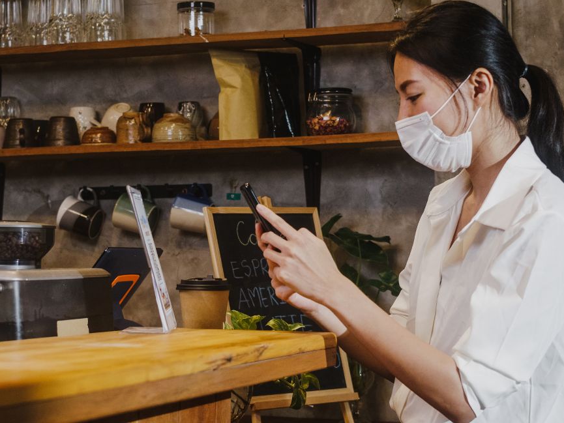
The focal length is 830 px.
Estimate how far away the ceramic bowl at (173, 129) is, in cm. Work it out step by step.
Edge pixels: (151, 132), (195, 132)
Actual size ~ 17.7 cm
Apparent size = 195 - 151 = 44 px
Distance from the camera = focal length * actual size / apparent size = 830 * 17.7 / 44 = 333.9 cm
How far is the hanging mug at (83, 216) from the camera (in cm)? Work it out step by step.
Edge pixels: (92, 189), (73, 234)
Actual size ~ 21.6 cm
Apparent size = sqrt((92 - 73)**2 + (234 - 189)**2) = 49 px
Distance from the camera = focal length * actual size / apparent size = 830 * 21.6 / 49 = 365.9 cm
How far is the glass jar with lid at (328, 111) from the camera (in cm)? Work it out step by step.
Edge pixels: (307, 111), (355, 111)
Actual size ~ 18.5 cm
Apparent size = 355 - 307 = 48 px
Distance from the camera = focal length * actual size / apparent size = 830 * 18.5 / 48 = 319.9 cm
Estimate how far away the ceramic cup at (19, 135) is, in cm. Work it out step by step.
Edge pixels: (4, 133), (35, 133)
Actual size ~ 13.3 cm
Apparent size = 35 - 4 = 31 px
Distance from the camera = focal length * actual size / apparent size = 830 * 13.3 / 31 = 356.1 cm
